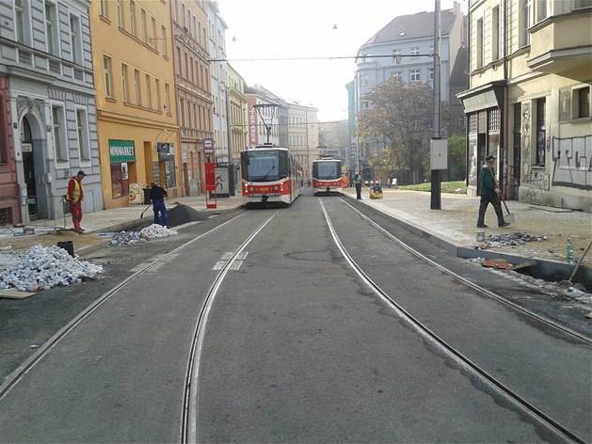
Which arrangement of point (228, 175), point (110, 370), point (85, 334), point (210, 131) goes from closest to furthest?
point (110, 370) → point (85, 334) → point (228, 175) → point (210, 131)

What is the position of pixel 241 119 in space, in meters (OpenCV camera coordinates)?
(-7.07, -13.23, 75.99)

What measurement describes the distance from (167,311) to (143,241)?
346 inches

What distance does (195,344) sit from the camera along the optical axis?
6027mm

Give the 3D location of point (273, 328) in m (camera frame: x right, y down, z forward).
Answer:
(-0.25, 1.19, 6.53)

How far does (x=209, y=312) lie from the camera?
24.1 feet

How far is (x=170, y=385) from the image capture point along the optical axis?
16.2ft

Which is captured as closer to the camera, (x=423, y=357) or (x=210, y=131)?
(x=423, y=357)

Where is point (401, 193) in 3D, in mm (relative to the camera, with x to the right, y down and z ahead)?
(7114, -1938, 39600)

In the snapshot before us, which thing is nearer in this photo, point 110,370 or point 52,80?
point 110,370

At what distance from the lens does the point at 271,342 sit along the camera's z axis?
6.01 meters

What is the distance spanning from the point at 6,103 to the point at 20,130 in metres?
1.33

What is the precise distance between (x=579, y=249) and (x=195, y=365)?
26.9ft

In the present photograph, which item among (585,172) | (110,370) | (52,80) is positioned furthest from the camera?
(52,80)

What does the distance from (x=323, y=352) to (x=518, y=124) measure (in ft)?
65.8

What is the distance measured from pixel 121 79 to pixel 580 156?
864 inches

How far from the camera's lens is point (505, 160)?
77.7 ft

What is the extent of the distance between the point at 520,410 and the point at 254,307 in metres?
3.93

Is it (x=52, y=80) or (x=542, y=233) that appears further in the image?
(x=52, y=80)

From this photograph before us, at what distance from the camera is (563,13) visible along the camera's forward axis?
1569 cm

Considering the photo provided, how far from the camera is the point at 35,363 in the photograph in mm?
5584

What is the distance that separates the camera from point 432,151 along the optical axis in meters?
21.4

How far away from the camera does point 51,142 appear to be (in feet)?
70.0
